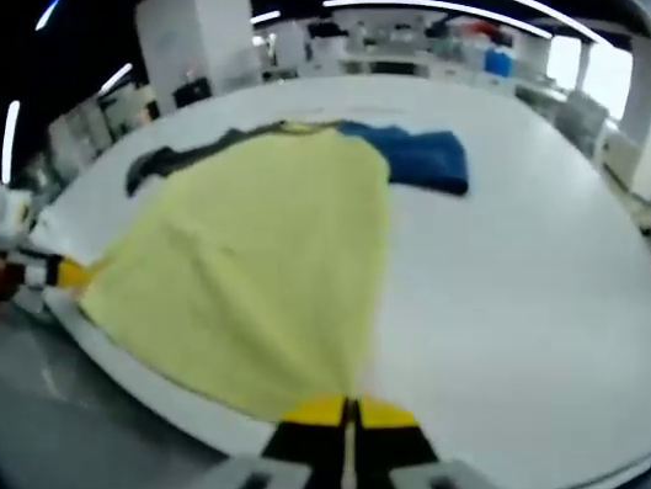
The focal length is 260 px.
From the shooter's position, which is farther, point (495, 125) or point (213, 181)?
point (495, 125)

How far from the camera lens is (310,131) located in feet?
1.313

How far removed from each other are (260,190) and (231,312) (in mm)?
158

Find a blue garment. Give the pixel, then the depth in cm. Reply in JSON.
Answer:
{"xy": [421, 155], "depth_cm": 27.4}

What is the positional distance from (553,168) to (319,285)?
421 millimetres

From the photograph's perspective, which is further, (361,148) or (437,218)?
(361,148)

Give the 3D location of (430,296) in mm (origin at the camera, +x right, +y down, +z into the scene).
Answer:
(71, 34, 163)

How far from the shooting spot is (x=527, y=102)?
195.0cm

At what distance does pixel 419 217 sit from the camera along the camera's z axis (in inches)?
8.73

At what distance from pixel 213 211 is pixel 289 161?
4.65 inches

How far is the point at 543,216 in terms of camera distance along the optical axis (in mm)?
208

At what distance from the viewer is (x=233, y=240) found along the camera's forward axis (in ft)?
0.751

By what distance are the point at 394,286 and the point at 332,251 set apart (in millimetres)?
56

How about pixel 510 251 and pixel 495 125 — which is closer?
pixel 510 251

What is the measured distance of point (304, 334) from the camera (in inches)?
6.04

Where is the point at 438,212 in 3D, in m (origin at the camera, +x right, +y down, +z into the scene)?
(0.105, -0.032, 0.224)

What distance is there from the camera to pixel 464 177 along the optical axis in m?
0.242

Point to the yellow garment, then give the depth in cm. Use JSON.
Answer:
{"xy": [249, 266], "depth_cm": 20.2}

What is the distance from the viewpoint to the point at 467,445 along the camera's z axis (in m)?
0.090
